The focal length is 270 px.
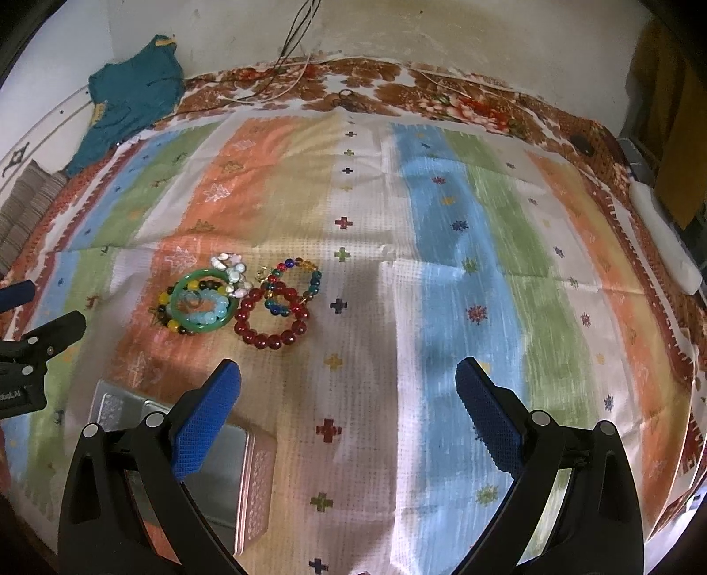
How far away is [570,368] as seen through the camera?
0.225 meters

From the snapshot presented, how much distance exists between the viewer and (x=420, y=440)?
0.192m

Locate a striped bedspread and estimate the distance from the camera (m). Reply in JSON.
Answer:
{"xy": [464, 247], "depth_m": 0.294}

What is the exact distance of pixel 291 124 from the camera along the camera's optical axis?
0.464 meters

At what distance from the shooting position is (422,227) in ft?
1.039

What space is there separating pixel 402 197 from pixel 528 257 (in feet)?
0.623

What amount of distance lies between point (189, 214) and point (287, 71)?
0.648 metres

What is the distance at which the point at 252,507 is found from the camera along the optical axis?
11.9cm

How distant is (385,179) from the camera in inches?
14.49

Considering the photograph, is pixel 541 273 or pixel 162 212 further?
pixel 162 212

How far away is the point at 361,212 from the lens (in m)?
0.324

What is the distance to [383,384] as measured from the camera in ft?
0.696

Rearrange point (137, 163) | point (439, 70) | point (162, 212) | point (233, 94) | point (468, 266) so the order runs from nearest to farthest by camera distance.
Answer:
point (468, 266) → point (162, 212) → point (137, 163) → point (233, 94) → point (439, 70)

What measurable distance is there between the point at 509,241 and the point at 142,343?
45.9cm

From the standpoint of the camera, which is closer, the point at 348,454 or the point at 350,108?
the point at 348,454

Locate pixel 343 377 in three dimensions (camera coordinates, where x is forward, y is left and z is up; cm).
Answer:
(21.6, 0.7, -7.3)

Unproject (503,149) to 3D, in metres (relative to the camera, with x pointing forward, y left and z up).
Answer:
(0.487, -0.343, 0.318)

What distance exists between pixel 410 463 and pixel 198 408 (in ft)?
0.568
